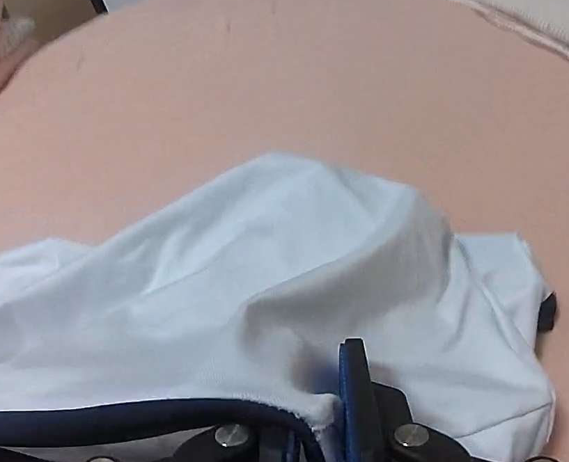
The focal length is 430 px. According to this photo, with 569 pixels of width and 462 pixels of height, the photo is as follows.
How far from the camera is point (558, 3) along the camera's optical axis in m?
0.33

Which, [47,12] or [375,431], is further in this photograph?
[47,12]

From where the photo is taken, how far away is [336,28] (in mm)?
467

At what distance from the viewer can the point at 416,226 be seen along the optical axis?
0.17 meters

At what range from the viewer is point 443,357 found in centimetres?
14.1

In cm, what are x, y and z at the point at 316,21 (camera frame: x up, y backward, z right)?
(26.7, -50.0, 3.6)

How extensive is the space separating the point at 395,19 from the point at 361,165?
0.27m

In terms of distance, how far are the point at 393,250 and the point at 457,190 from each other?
0.11m

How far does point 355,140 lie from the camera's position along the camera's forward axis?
0.31 m

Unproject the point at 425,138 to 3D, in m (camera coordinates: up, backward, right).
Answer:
(0.066, -0.287, 0.099)

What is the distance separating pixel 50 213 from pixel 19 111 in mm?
465

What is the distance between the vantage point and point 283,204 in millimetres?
208

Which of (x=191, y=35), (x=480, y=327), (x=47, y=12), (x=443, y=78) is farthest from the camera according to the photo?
(x=47, y=12)

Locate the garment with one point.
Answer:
[216, 306]

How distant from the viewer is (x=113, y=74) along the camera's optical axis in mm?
603

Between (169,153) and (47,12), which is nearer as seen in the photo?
(169,153)

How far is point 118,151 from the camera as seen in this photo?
1.352 feet

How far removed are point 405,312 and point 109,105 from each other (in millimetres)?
490
